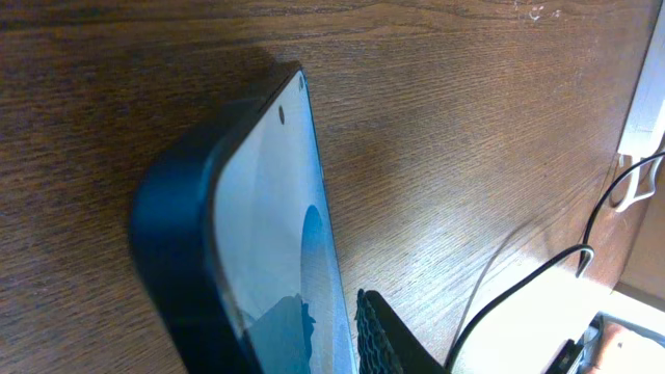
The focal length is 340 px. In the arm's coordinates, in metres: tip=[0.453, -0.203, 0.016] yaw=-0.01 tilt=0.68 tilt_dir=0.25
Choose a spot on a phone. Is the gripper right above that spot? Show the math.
Phone: pixel (232, 240)
Going straight down, the gripper lands at: (310, 291)
Gap right in the image ≈ -0.032 m
Gap up in the image ≈ 0.037 m
Image right, in the arm's axes = (cos(yaw), sin(yaw)) = (cos(-0.01), sin(-0.01)) = (1.000, -0.010)
Image up, in the arm's axes = (-sin(yaw), cos(yaw)) = (0.010, 1.000)
Move = gap right * image right + gap up * image up = -0.032 * (1.000, -0.010) + 0.037 * (0.010, 1.000) = (-0.032, 0.037) m
New position = tip + move = (0.453, -0.203) + (-0.032, 0.037) = (0.421, -0.166) m
Distance to move = sqrt((-0.032)^2 + 0.037^2) = 0.049 m
Lined up (within 0.02 m)? 0.049 >= 0.02, so no
